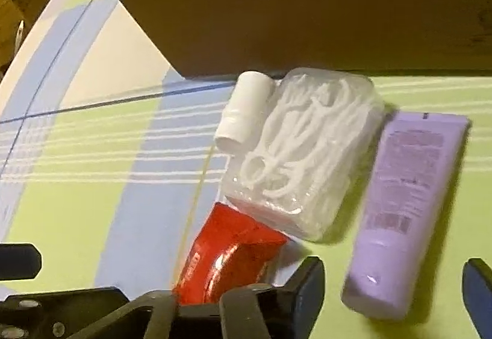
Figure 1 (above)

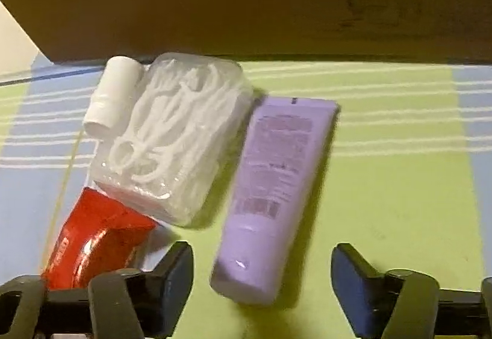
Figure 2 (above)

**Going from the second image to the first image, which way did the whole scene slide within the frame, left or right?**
right

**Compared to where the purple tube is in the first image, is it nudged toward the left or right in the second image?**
left

